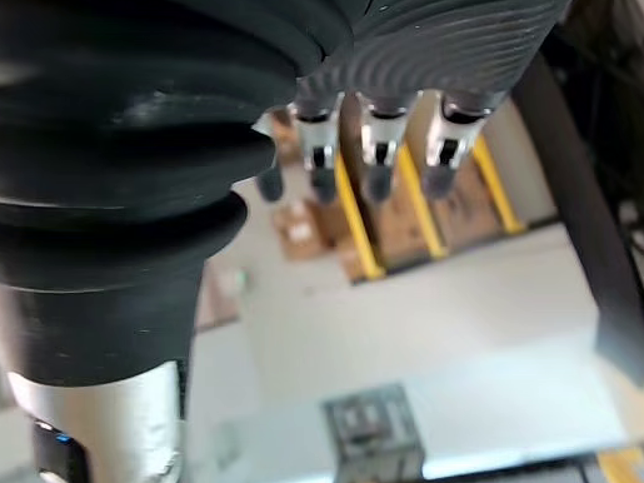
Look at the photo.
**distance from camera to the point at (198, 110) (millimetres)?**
65 mm.

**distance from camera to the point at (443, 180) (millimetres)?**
182 mm.

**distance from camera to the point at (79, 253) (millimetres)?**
67 mm.

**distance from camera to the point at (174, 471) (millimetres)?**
152 mm.

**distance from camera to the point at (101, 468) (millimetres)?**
133 mm.

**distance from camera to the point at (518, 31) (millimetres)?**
97 mm.

